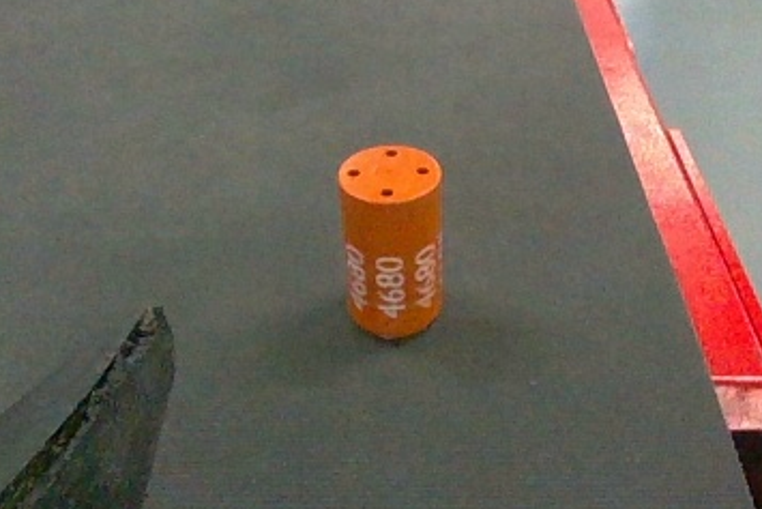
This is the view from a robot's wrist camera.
Determine if the orange cap is positioned left of the end effector.
Yes

How far forward, along the gripper's axis, is the orange cap from the tips of the jaws (metres)? Use a full sentence.
The forward distance from the fingertips along the gripper's pointing direction to the orange cap is 0.216 m.

